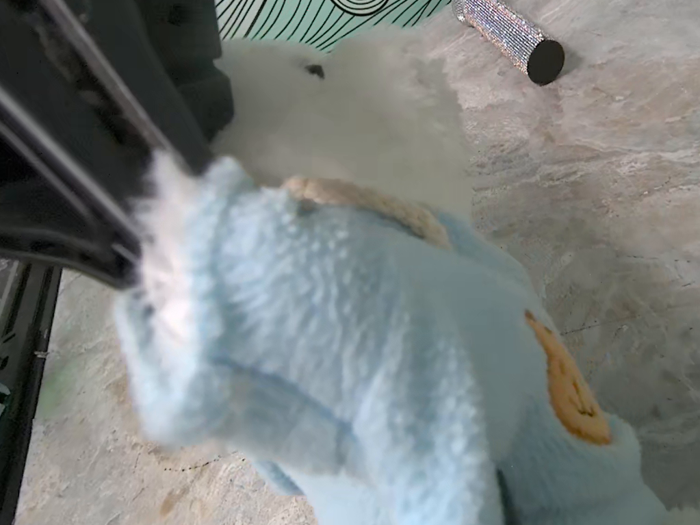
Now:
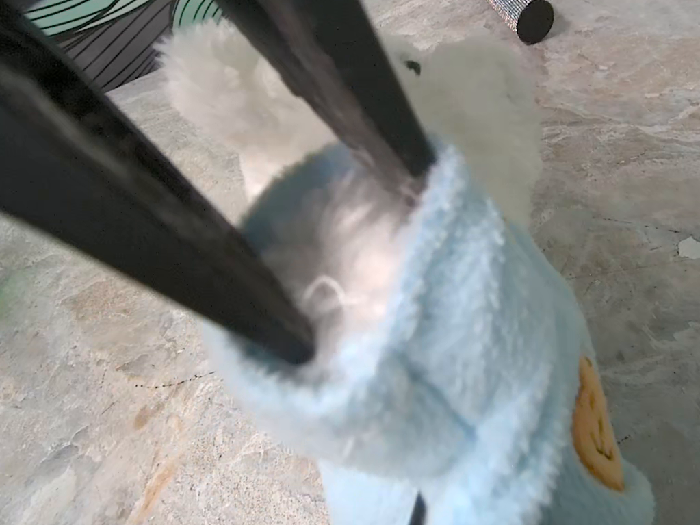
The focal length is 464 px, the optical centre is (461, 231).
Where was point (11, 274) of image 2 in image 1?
[66, 362]
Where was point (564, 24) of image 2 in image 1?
[577, 61]
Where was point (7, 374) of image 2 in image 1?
[54, 462]
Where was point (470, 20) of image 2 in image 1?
[483, 70]
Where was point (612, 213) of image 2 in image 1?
[638, 250]
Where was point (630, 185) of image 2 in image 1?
[656, 217]
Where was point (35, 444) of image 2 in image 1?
out of view
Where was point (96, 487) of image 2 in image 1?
out of view
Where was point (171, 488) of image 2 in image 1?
out of view
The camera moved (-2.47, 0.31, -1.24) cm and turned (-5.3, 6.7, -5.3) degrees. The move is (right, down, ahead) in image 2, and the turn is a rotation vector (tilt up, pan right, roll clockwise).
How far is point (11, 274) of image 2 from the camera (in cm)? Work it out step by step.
Match in image 1: (66, 362)
Lens distortion: small, but non-square pixels can throw off triangulation
Depth ≈ 35.5 cm
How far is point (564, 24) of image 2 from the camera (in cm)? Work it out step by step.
Match in image 1: (577, 61)
Lens distortion: small, but non-square pixels can throw off triangulation
Depth ≈ 44.6 cm
